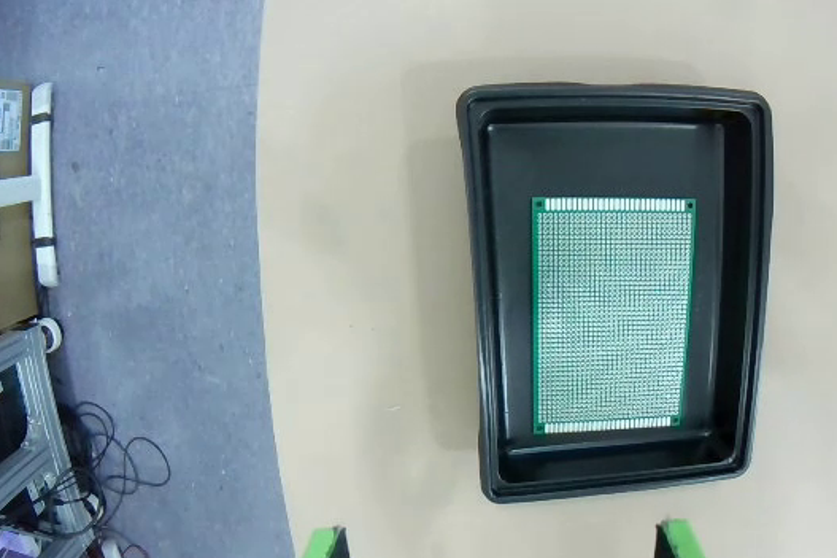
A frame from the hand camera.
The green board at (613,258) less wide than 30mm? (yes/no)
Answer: No
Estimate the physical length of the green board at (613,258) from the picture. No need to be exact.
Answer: ~119mm
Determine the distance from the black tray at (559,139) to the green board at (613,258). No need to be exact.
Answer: ~62mm
